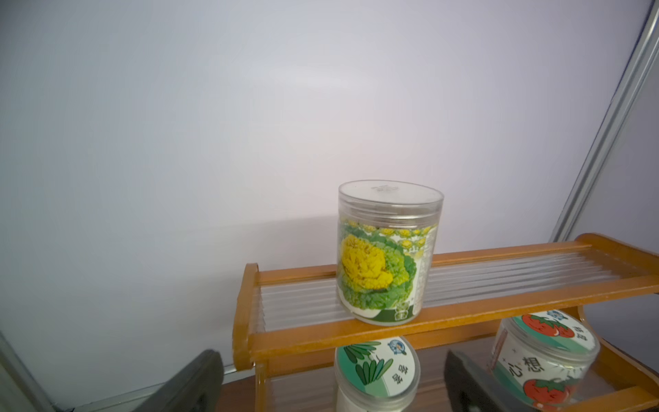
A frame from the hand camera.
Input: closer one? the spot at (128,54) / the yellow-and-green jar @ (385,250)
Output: yellow-and-green jar @ (385,250)
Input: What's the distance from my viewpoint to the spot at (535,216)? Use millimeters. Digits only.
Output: 609
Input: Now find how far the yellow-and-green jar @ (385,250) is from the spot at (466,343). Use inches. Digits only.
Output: 11.2
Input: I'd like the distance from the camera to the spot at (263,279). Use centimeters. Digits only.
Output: 24.3
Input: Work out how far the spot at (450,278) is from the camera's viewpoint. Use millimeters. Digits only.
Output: 258
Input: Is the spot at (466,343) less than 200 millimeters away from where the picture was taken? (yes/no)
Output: no
